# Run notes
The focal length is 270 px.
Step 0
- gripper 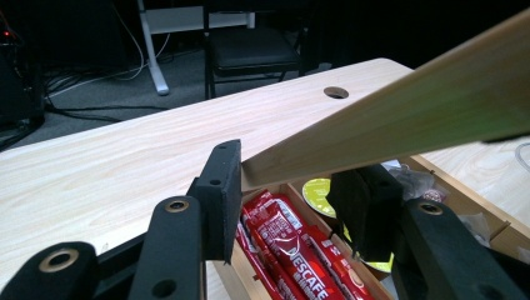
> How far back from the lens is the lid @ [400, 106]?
49mm.
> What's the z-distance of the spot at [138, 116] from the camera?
1512mm.
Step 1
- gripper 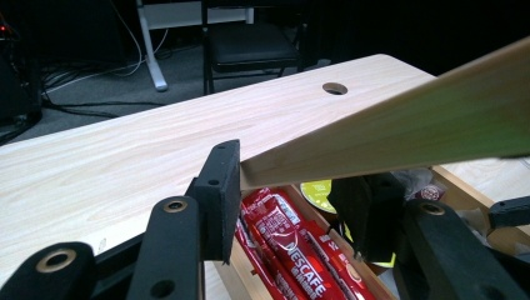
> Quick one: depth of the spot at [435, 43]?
1169mm.
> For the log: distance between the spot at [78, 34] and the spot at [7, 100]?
523mm.
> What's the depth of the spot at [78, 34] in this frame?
1522mm.
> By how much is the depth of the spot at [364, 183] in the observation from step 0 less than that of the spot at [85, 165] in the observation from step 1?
266mm.
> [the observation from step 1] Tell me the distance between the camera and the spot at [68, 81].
1708mm.
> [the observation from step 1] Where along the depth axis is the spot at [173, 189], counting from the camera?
325mm.
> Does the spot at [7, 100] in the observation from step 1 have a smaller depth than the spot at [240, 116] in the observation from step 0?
No.
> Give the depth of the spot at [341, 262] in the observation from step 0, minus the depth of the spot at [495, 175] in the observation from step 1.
-181mm.
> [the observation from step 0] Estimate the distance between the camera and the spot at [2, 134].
1302mm.
